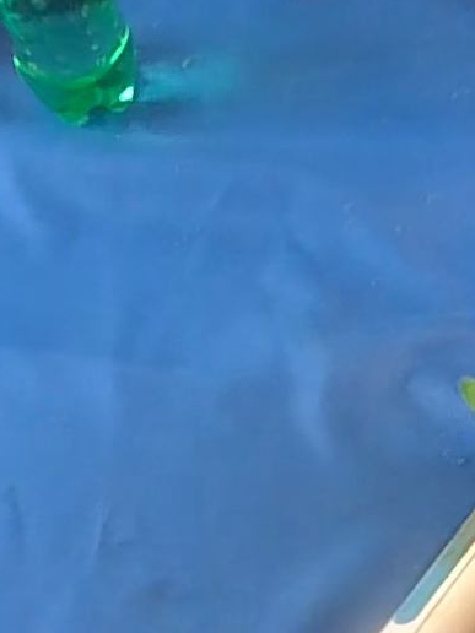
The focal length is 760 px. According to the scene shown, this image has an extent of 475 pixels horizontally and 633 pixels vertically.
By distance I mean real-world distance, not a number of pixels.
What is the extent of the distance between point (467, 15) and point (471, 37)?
0.053 feet

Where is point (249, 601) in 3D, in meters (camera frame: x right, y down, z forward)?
(0.005, 0.117, 0.309)

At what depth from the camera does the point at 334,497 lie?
12.79 inches

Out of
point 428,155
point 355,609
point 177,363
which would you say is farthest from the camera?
point 428,155

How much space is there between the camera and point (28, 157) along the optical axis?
0.41 metres

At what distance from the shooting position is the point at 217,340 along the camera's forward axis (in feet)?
1.16

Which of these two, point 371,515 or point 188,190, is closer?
point 371,515

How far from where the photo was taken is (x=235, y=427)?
13.30 inches

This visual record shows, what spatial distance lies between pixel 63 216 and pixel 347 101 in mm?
162

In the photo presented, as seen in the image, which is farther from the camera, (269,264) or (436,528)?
(269,264)

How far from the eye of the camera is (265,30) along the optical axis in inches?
17.17

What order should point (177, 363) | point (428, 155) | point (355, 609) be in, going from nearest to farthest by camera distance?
point (355, 609) < point (177, 363) < point (428, 155)

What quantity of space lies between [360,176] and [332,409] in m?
0.12

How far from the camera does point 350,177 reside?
0.39m

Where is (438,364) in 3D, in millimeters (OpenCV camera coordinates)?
(90, 22, 341)

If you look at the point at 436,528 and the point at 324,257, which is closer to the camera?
the point at 436,528

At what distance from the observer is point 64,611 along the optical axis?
0.31m

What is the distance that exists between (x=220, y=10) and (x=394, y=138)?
134 mm

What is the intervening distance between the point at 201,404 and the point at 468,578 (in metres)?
0.13

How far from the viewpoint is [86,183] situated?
1.301ft

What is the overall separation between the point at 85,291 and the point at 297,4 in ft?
0.69

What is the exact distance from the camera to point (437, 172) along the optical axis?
38.2cm

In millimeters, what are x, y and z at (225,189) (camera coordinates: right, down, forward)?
(-6, -64, 389)
